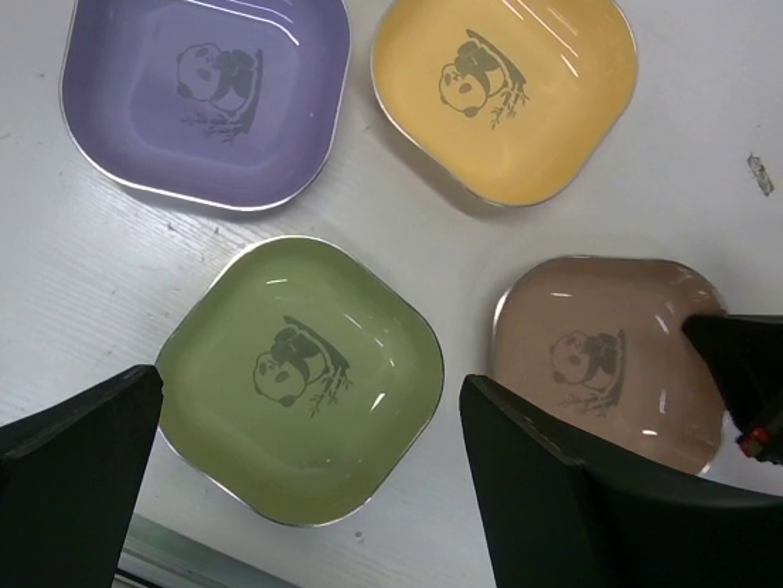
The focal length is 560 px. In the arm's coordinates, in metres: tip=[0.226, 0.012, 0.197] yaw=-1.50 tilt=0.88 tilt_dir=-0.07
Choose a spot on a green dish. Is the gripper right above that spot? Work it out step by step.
Green dish: at (303, 371)
Going straight down, the gripper lands at: (268, 343)
Error right in the image ≈ 0.021 m
Error up in the image ≈ -0.018 m
Image right, in the arm's axes = (cos(yaw), sin(yaw)) = (cos(-1.50), sin(-1.50)) = (0.071, -0.997)
Image up, in the arm's axes = (-sin(yaw), cos(yaw)) = (0.997, 0.071)
Move = error right × image right + error up × image up = 0.021 × (0.071, -0.997) + (-0.018) × (0.997, 0.071) = (-0.016, -0.022) m
New position = tip + move = (0.226, 0.012) + (-0.016, -0.022) = (0.210, -0.010) m
Length of the move = √((-0.016)² + (-0.022)²) = 0.027 m
Lined up (within 0.02 m)? 0.027 ≥ 0.02, so no
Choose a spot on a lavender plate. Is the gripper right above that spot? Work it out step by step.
Lavender plate: at (203, 80)
Going straight down, the gripper lands at: (268, 343)
Error right in the image ≈ -0.039 m
Error up in the image ≈ 0.152 m
Image right, in the arm's axes = (cos(yaw), sin(yaw)) = (cos(-1.50), sin(-1.50)) = (0.071, -0.997)
Image up, in the arm's axes = (-sin(yaw), cos(yaw)) = (0.997, 0.071)
Move = error right × image right + error up × image up = -0.039 × (0.071, -0.997) + 0.152 × (0.997, 0.071) = (0.149, 0.050) m
New position = tip + move = (0.226, 0.012) + (0.149, 0.050) = (0.375, 0.062) m
Length of the move = √(0.149² + 0.050²) = 0.157 m
Lined up (within 0.02 m)? 0.157 ≥ 0.02, so no
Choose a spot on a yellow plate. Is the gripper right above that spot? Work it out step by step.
Yellow plate: at (504, 72)
Going straight down, the gripper lands at: (268, 343)
Error right in the image ≈ 0.145 m
Error up in the image ≈ 0.169 m
Image right, in the arm's axes = (cos(yaw), sin(yaw)) = (cos(-1.50), sin(-1.50)) = (0.071, -0.997)
Image up, in the arm's axes = (-sin(yaw), cos(yaw)) = (0.997, 0.071)
Move = error right × image right + error up × image up = 0.145 × (0.071, -0.997) + 0.169 × (0.997, 0.071) = (0.179, -0.133) m
New position = tip + move = (0.226, 0.012) + (0.179, -0.133) = (0.405, -0.121) m
Length of the move = √(0.179² + (-0.133)²) = 0.223 m
Lined up (within 0.02 m)? 0.223 ≥ 0.02, so no
